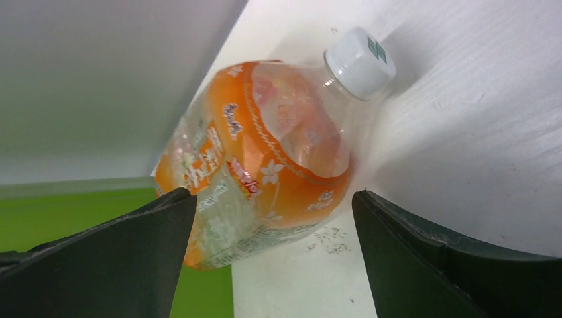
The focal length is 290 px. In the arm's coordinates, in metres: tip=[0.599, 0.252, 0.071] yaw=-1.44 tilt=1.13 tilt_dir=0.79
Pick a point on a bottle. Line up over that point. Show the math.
Bottle: at (258, 154)
Going straight down, the gripper lands at: (273, 193)
Gap right in the image ≈ 0.006 m, ignoring height (the point only appears left of the landing spot because of the viewpoint)
Gap up in the image ≈ 0.021 m
Image right, in the arm's axes = (cos(yaw), sin(yaw)) = (cos(-1.44), sin(-1.44)) = (0.130, -0.991)
Image up, in the arm's axes = (-sin(yaw), cos(yaw)) = (0.991, 0.130)
Move = gap right · image right + gap up · image up = 0.006 · (0.130, -0.991) + 0.021 · (0.991, 0.130) = (0.022, -0.003) m
New position = tip + move = (0.599, 0.252) + (0.022, -0.003) = (0.621, 0.249) m
Length of the move = √(0.022² + (-0.003)²) = 0.022 m
Lined up before the move (within 0.02 m)? 0.022 ≥ 0.02, so no
